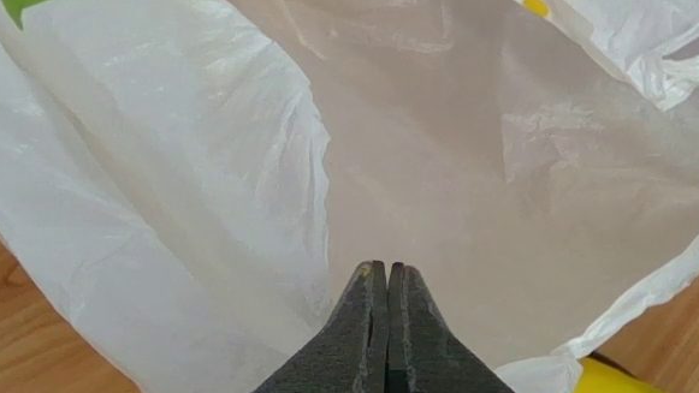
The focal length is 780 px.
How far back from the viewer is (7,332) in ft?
1.088

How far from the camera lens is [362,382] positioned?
93 millimetres

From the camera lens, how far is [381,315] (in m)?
0.120

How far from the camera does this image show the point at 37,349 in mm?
334

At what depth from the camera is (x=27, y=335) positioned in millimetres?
334

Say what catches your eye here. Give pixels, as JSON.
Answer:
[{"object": "plastic bag", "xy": [208, 109]}]

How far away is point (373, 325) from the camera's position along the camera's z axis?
0.376 feet
